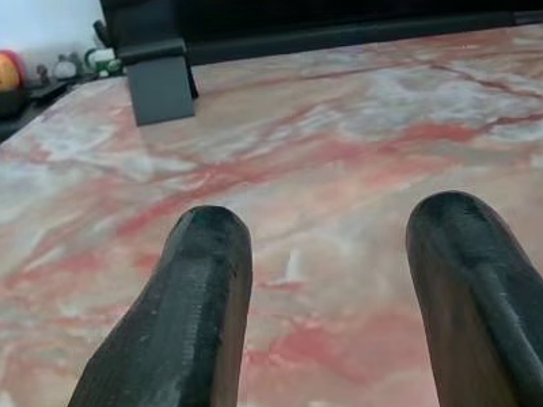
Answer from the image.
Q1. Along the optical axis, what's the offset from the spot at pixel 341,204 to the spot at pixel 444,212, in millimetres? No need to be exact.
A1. -284

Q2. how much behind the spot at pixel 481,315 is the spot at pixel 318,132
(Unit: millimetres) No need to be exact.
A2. 432

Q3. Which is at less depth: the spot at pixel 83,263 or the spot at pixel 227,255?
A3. spot at pixel 227,255

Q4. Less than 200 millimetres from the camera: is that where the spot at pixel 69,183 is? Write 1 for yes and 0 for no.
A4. 0

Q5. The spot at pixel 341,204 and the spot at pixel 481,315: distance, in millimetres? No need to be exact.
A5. 311

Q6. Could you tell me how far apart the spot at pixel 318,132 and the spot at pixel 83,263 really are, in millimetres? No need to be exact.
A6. 239

